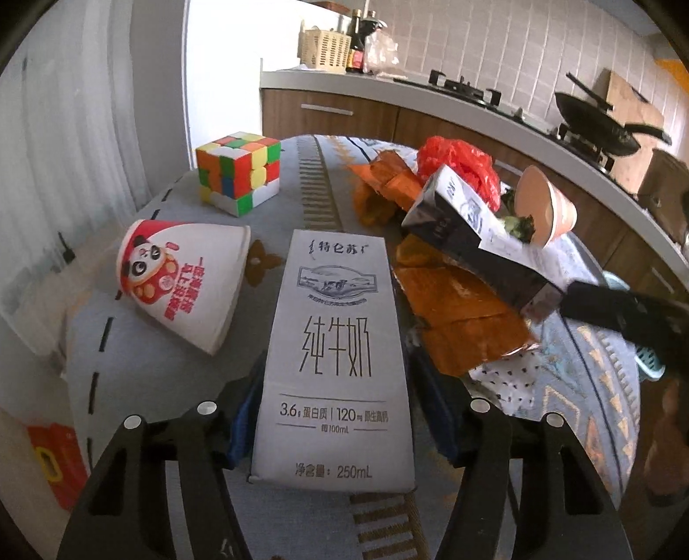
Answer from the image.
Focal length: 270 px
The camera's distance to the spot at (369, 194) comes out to 213 millimetres.
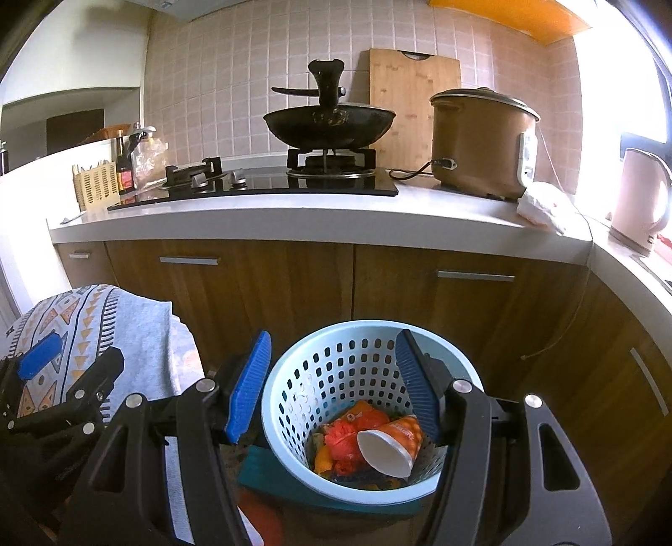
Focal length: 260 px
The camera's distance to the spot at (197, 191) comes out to 462 millimetres.
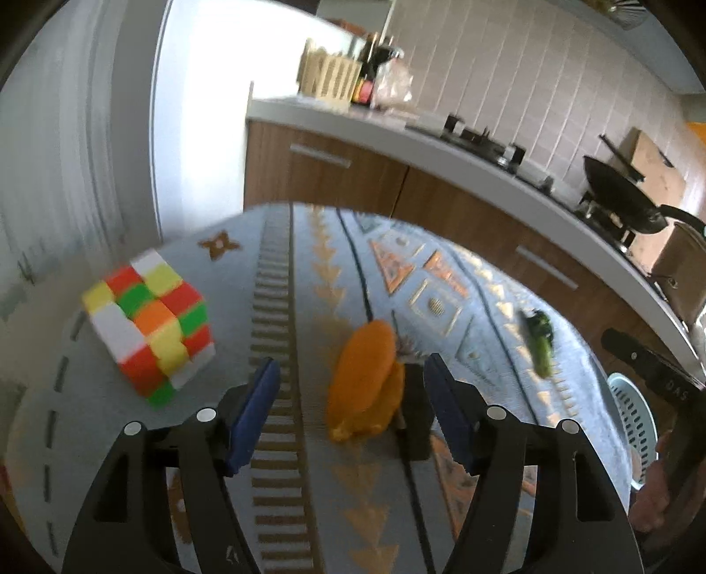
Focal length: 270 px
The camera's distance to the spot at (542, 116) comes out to 609 millimetres.
